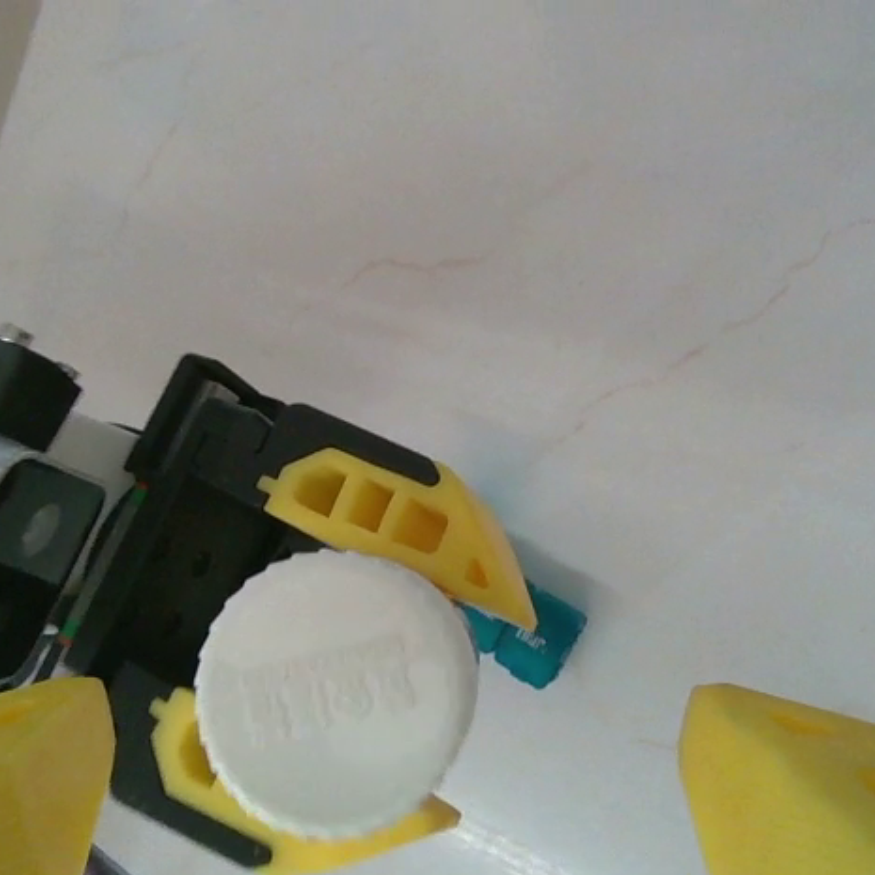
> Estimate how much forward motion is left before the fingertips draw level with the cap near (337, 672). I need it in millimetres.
13 mm
